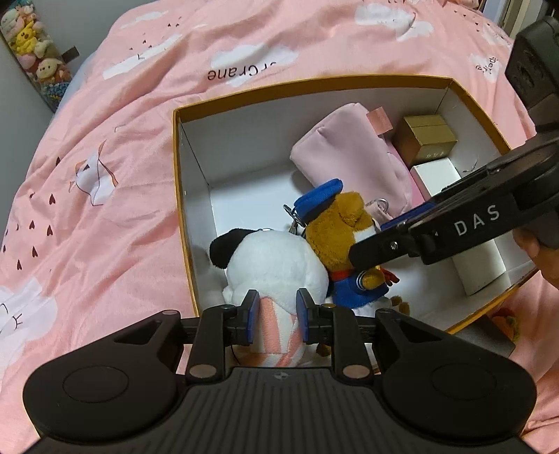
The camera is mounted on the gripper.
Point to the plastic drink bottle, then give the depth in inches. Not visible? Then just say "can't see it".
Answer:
can't see it
How big is the depth gap between the spot at pixel <442, 160> and the spot at pixel <423, 324>?
Answer:
The distance from the camera to the spot at pixel <442, 160> exceeds that to the spot at pixel <423, 324> by 7.0 in.
Give a pixel on the white plush, and its distance along the optical axis in inches. Not visible? Then just say "can't see it".
Answer:
<276, 265>, 6.5 in
